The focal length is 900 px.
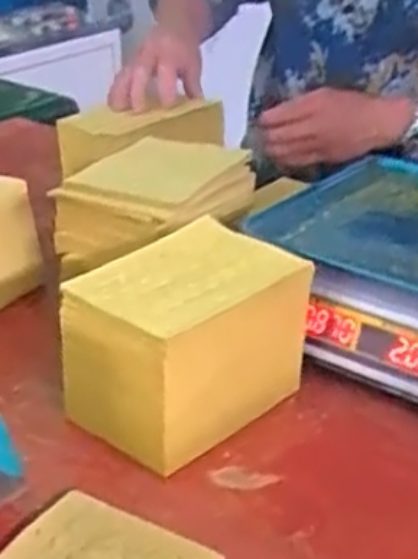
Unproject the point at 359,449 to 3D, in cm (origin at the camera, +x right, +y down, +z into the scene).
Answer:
(11.3, 12.8, 67.7)

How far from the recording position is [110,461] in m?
0.661

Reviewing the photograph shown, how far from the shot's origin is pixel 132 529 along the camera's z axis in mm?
587

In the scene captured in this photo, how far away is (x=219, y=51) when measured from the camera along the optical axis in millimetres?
1451

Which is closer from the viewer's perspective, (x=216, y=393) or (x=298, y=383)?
(x=216, y=393)

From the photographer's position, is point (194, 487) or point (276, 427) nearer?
point (194, 487)

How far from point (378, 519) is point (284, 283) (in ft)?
0.611

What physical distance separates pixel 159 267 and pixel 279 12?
68.9 cm

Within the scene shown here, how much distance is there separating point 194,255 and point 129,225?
0.329 feet

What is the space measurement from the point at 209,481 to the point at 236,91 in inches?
38.95

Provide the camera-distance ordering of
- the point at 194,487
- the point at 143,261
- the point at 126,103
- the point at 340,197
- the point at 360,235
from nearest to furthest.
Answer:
1. the point at 194,487
2. the point at 143,261
3. the point at 360,235
4. the point at 340,197
5. the point at 126,103

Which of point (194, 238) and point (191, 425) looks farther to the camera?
point (194, 238)

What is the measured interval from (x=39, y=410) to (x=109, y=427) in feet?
0.282

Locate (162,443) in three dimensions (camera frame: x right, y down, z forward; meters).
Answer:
(-0.033, 0.117, 0.640)

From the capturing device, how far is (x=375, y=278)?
0.707m

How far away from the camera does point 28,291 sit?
0.886m

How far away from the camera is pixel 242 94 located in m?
1.525

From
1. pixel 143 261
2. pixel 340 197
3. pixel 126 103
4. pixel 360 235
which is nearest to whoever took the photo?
pixel 143 261

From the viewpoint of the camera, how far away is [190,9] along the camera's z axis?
4.177 ft

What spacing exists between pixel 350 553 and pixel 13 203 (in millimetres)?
487

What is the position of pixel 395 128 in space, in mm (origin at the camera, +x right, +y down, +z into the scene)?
(231, -186, 1143)

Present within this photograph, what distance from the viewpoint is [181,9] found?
1285mm

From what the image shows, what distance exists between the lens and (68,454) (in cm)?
66.4
